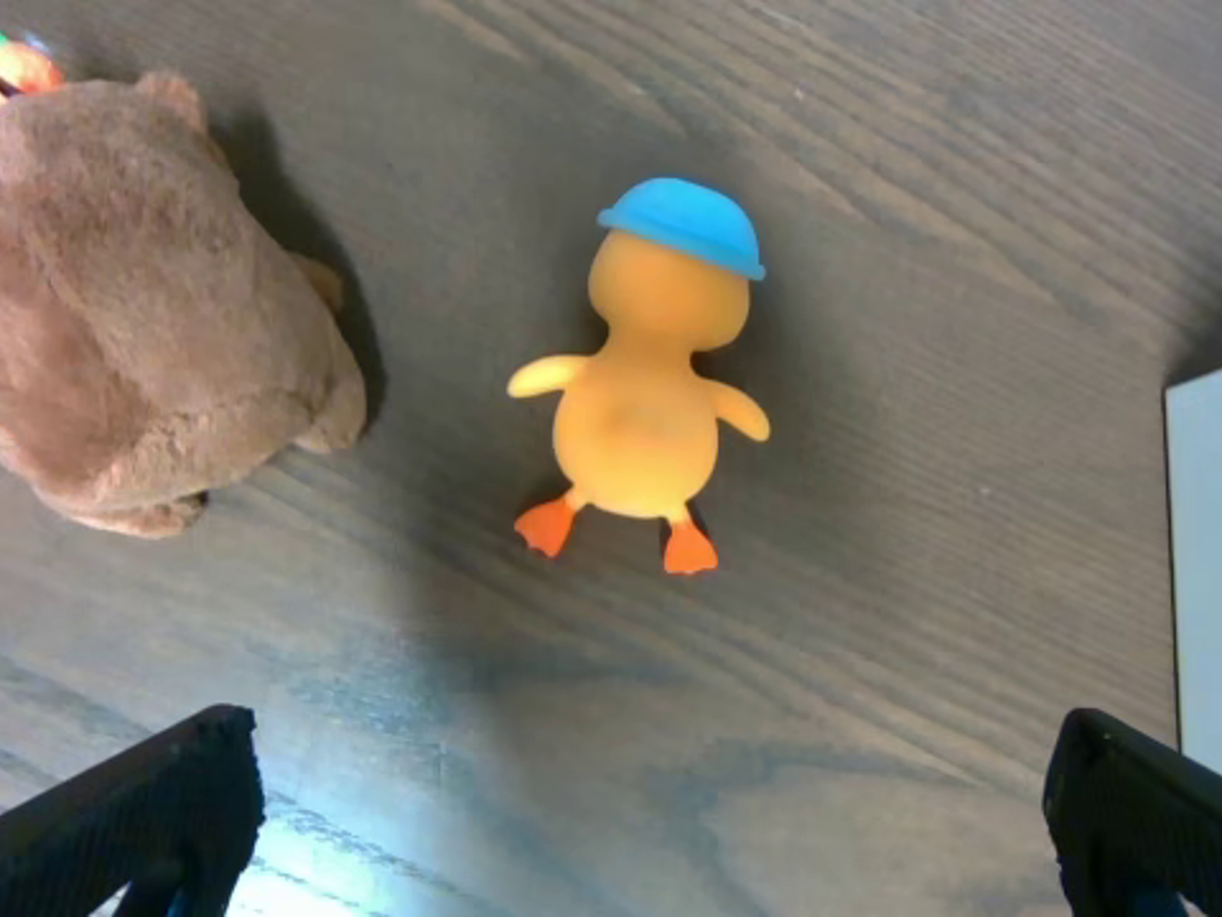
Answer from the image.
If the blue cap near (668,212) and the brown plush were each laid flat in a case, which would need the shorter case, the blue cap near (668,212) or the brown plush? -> the blue cap
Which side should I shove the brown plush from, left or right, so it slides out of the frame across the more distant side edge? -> left
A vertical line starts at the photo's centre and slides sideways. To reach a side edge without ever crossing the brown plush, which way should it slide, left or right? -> right
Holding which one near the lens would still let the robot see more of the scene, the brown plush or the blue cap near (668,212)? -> the blue cap
